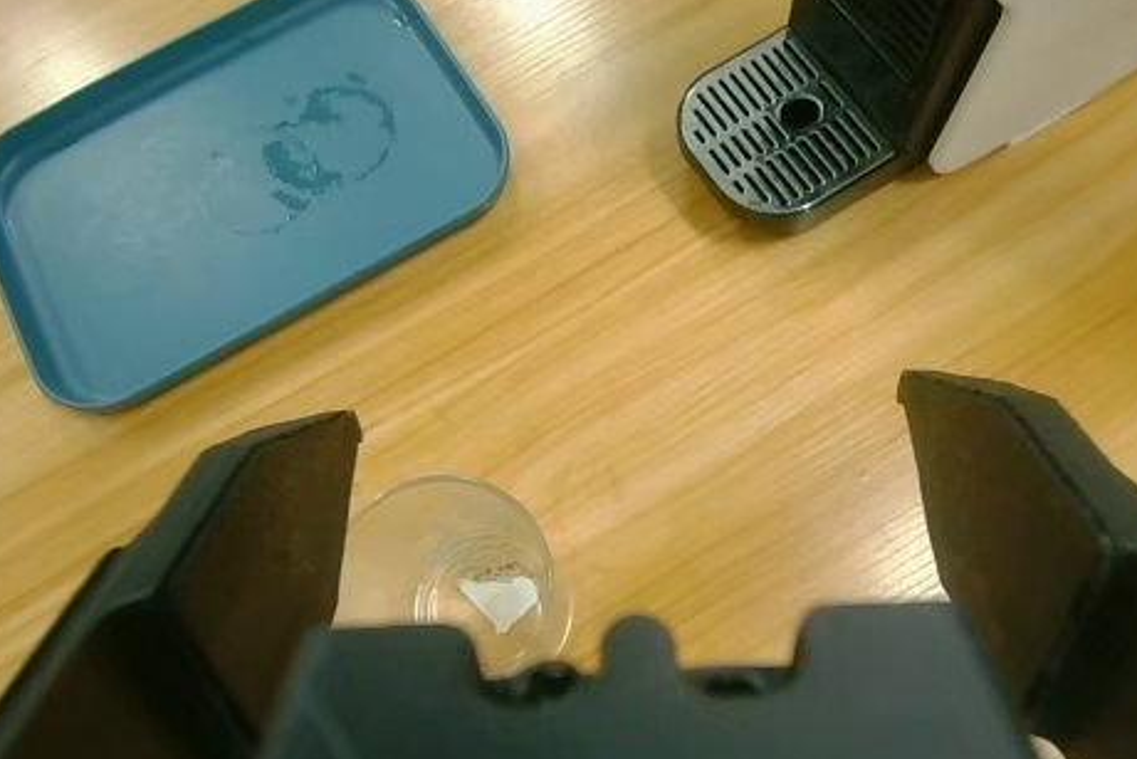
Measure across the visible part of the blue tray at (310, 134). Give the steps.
Real size ≈ 23.9 cm
Edge pixels: (6, 303), (453, 58)
Size in pixels = √((453 − 6)² + (303 − 58)²) = 510 px
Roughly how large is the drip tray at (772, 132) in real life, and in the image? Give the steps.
Real size ≈ 8.1 cm
Edge pixels: (718, 68), (831, 199)
Size in pixels = √((831 − 718)² + (199 − 68)²) = 173 px
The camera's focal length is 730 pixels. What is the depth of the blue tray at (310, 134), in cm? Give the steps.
Distance from the camera = focal length × real size ÷ size in pixels = 730 × 23.9 ÷ 510 = 34.2 cm
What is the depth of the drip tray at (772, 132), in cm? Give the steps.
Distance from the camera = focal length × real size ÷ size in pixels = 730 × 8.1 ÷ 173 = 34.2 cm
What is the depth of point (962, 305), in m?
0.330
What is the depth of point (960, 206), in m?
0.342
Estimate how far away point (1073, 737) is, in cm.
8.5
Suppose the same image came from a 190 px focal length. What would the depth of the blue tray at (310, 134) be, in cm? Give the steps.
Distance from the camera = focal length × real size ÷ size in pixels = 190 × 23.9 ÷ 510 = 8.9 cm
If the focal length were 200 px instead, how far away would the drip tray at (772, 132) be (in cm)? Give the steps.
Distance from the camera = focal length × real size ÷ size in pixels = 200 × 8.1 ÷ 173 = 9.4 cm
